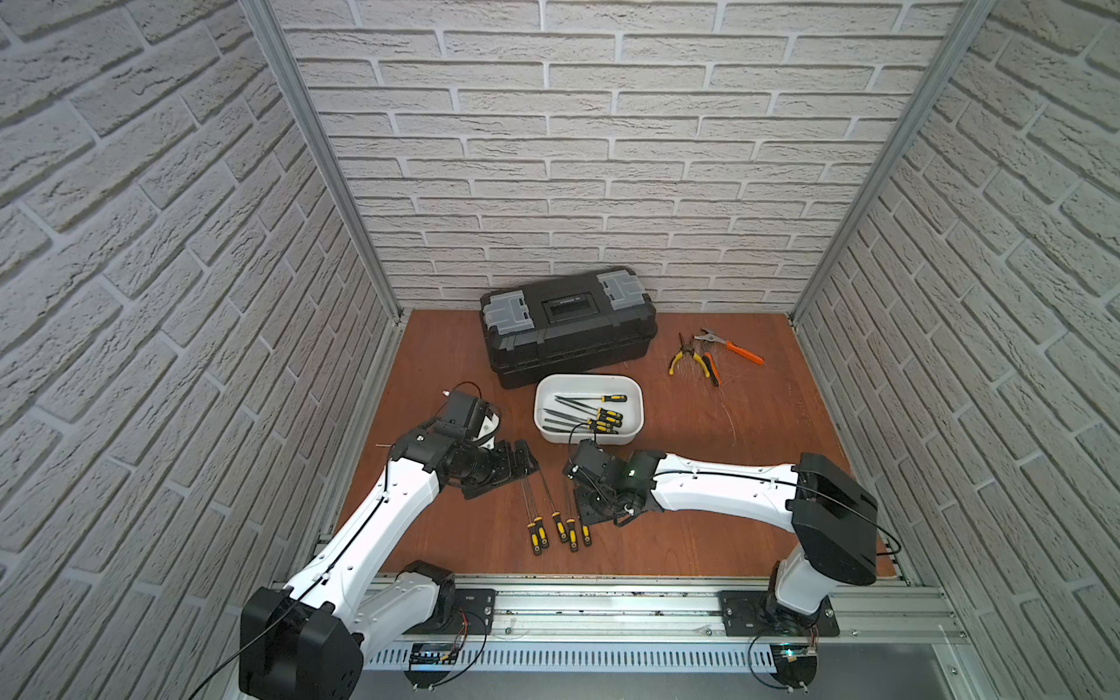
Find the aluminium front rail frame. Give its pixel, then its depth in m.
(559, 619), 0.750 m
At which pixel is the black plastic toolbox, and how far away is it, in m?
(572, 324), 0.970 m
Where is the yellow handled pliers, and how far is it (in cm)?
(688, 348), 114.7 cm
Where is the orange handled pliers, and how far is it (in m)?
(707, 337), 1.168 m
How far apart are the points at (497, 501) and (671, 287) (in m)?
0.735
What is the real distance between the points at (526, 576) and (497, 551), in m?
0.073
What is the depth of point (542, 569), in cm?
80.5
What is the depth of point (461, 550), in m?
0.828
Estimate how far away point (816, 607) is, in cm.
61.3
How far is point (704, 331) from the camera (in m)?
1.186
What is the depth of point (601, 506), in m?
0.700
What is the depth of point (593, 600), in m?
0.787
